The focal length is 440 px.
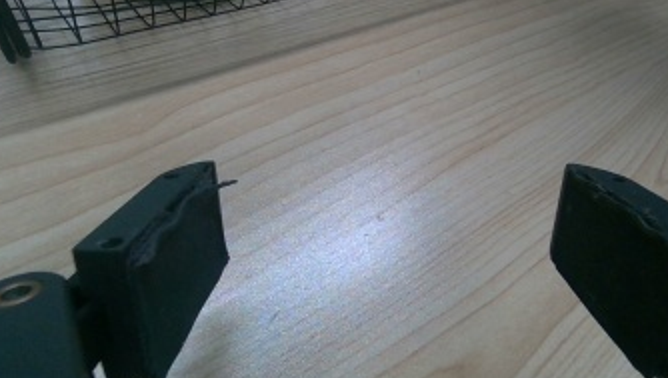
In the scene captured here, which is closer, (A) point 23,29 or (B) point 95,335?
(B) point 95,335

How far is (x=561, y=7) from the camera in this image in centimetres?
26.8

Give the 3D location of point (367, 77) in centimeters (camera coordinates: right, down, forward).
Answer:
(1.5, -5.0, 19.5)

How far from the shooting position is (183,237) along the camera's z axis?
0.086 meters

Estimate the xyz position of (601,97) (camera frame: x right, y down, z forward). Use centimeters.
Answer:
(14.2, -4.9, 22.0)

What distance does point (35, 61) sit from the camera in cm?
16.7

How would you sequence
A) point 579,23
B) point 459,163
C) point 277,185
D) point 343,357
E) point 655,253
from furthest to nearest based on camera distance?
point 579,23, point 459,163, point 277,185, point 343,357, point 655,253

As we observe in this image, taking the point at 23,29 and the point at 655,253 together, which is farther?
the point at 23,29

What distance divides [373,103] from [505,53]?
9.2cm

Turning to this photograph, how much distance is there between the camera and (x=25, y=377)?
0.054 meters

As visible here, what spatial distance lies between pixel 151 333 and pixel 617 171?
20.0cm

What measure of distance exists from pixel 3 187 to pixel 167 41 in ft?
0.274

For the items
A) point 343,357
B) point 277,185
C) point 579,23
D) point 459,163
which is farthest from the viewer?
point 579,23

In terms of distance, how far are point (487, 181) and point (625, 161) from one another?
0.259ft

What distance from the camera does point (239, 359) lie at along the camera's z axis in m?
0.120

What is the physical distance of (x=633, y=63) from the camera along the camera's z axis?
0.247m

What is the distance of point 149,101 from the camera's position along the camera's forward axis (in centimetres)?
16.5

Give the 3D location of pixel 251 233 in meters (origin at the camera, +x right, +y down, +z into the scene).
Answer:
(-0.026, 0.014, 0.142)

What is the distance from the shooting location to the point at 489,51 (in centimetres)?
22.4

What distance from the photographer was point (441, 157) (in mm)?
175

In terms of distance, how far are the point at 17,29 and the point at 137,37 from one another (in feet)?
0.135

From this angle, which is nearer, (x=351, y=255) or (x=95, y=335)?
(x=95, y=335)

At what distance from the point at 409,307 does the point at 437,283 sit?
0.014 metres
